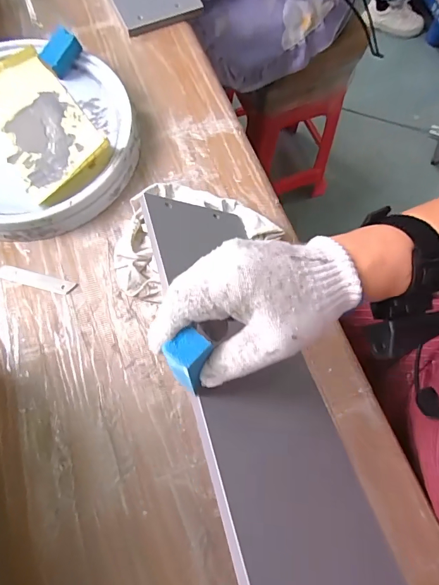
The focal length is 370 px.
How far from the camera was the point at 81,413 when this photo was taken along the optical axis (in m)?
0.407

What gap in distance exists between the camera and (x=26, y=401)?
1.346ft

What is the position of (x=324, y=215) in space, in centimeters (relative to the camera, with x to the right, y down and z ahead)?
(40.0, -28.6, 144.6)

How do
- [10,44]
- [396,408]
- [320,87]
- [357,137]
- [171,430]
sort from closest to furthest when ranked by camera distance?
1. [171,430]
2. [396,408]
3. [10,44]
4. [320,87]
5. [357,137]

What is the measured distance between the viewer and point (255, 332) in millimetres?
237

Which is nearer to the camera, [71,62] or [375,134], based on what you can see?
[71,62]

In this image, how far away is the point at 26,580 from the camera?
13.64 inches

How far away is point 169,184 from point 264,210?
0.422ft

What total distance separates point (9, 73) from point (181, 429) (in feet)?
1.798

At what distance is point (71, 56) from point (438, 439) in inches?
26.48

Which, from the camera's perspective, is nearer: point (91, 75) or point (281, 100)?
point (91, 75)

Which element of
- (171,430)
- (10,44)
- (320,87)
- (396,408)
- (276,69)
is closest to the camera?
(171,430)

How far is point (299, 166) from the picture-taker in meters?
1.554

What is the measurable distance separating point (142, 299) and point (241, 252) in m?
0.238

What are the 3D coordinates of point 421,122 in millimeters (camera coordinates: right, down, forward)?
(858, -714, 1649)

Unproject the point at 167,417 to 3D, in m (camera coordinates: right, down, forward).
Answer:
(-0.059, 0.144, 0.405)

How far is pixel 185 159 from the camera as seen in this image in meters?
0.528

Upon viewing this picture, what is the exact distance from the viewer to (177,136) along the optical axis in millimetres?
546

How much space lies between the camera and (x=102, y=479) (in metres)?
0.383

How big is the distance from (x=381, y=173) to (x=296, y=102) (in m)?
0.657

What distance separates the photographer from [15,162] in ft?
1.638

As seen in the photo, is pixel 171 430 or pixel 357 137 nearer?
pixel 171 430

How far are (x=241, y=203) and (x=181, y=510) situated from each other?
373 millimetres
